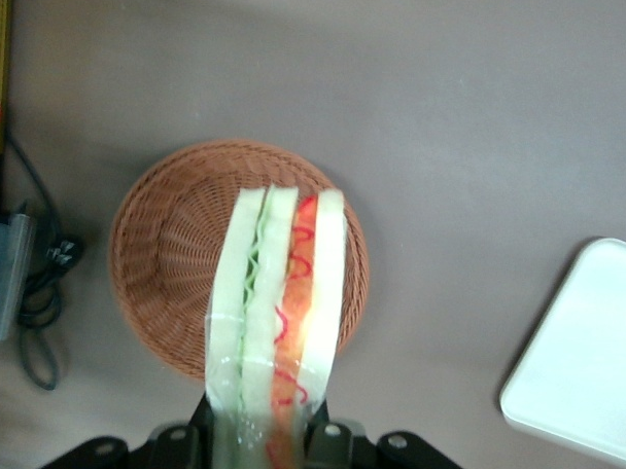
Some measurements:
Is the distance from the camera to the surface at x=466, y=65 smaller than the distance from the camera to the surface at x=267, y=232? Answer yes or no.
No
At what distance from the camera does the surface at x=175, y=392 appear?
53.6 cm
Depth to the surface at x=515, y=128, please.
44.1 cm
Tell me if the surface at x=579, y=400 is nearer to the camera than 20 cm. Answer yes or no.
No
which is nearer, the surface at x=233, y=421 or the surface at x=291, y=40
The surface at x=233, y=421
